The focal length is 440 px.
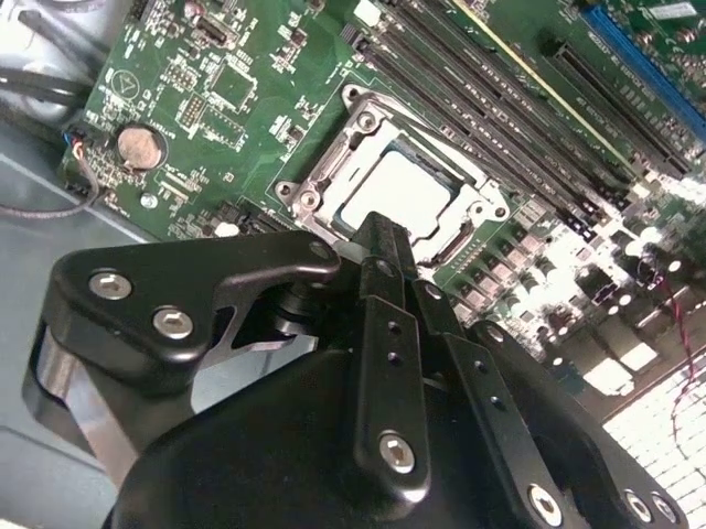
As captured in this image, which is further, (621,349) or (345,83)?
(621,349)

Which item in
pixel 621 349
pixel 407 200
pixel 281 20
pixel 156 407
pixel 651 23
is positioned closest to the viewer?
pixel 156 407

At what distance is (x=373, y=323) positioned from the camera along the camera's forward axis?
9.0 centimetres

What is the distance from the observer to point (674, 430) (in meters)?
0.21

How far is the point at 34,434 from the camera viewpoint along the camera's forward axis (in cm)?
12.7

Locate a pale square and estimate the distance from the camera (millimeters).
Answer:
(404, 197), 214 millimeters

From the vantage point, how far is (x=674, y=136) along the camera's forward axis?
20.8cm

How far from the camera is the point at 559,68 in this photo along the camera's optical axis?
193mm

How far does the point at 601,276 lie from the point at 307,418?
22.4 centimetres

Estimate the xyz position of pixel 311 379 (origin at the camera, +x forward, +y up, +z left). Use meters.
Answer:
(0.078, -0.021, 0.007)

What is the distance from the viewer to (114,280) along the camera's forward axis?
72 mm

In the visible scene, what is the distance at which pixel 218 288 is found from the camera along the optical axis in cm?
8.3

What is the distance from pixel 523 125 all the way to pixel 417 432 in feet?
0.58

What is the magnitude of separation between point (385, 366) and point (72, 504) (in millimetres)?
104

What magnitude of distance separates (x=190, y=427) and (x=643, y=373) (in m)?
0.26

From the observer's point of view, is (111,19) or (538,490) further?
(111,19)

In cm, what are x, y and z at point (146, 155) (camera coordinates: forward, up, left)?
(20.9, 5.1, 9.9)

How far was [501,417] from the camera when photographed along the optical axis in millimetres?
79
